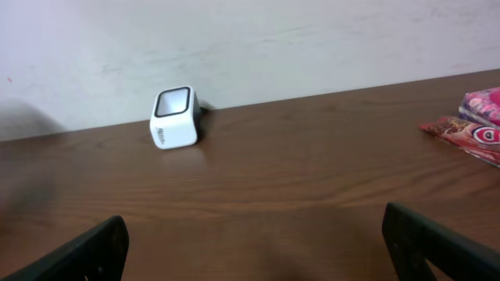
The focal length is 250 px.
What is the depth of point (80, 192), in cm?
44.4
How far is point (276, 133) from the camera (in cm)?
48.6
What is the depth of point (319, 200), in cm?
32.3
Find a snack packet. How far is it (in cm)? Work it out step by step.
Location: (474, 136)
Edge pixels: (459, 147), (470, 122)
Apparent size = √((470 − 459)² + (147 − 122)²) = 27 px
True size ≈ 3.7 cm
Depth = focal length × true size ÷ apparent size = 250 × 3.7 ÷ 27 = 34.3 cm
